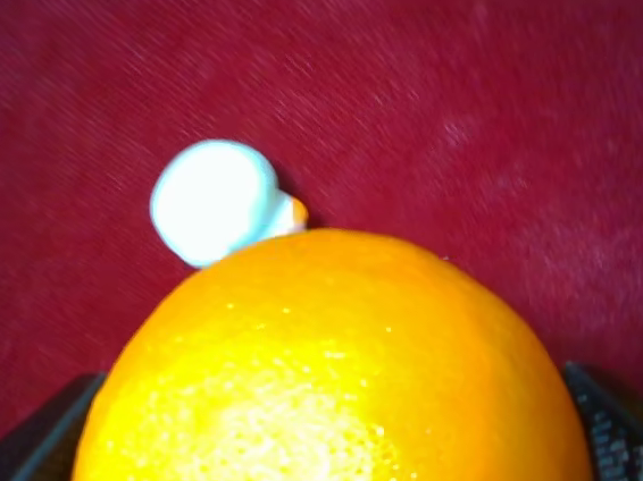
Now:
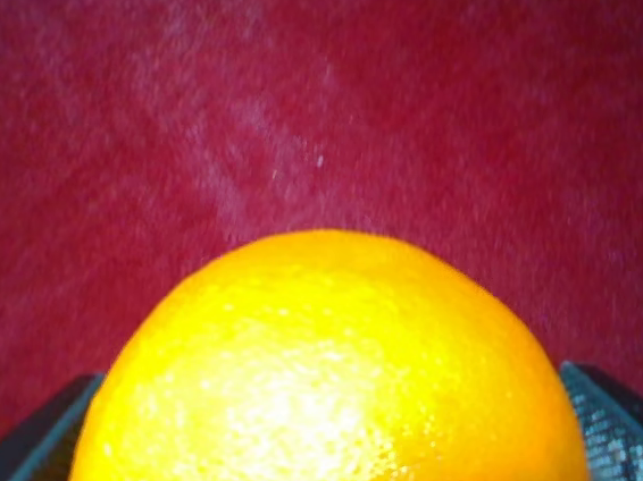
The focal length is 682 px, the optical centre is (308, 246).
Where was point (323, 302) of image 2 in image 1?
moved
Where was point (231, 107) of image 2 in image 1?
out of view
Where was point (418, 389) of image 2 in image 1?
moved
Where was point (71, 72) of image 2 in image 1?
out of view
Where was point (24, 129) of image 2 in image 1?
out of view
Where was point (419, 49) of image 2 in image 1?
out of view
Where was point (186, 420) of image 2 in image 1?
moved
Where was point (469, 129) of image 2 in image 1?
out of view
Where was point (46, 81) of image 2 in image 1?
out of view
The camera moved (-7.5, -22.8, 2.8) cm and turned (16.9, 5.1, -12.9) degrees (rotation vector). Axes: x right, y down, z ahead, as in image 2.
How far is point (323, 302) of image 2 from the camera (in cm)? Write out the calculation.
In image 1: it moved, so can't triangulate
Depth by eye: about 8.3 cm
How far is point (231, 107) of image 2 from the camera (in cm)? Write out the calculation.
In image 1: out of view, so can't triangulate
Depth by eye: about 23.4 cm
